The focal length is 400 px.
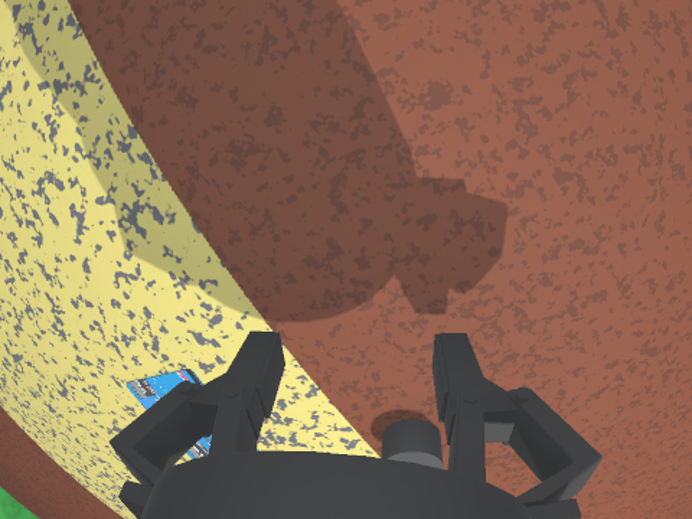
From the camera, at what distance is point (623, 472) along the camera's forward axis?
0.191 m

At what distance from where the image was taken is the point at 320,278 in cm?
14.7

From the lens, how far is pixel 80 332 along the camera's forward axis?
181mm

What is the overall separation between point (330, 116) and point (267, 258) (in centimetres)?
5.7

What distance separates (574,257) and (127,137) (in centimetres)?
17.2

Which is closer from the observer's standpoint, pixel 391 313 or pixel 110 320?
pixel 391 313

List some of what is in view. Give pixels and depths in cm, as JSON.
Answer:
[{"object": "cap", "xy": [413, 443], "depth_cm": 16.4}]

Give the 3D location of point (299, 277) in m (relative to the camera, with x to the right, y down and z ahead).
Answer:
(-0.017, 0.007, 0.148)

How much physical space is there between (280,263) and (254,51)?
0.075m

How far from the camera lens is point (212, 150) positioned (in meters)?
0.130

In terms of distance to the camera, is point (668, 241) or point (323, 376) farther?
point (323, 376)

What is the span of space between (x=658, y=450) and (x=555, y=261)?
0.180 meters

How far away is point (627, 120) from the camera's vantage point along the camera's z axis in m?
0.106

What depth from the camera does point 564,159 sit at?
116mm

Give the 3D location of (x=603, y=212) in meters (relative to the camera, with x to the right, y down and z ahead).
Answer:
(0.092, -0.017, 0.122)

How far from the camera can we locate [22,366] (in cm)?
21.0

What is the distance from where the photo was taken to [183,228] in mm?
144
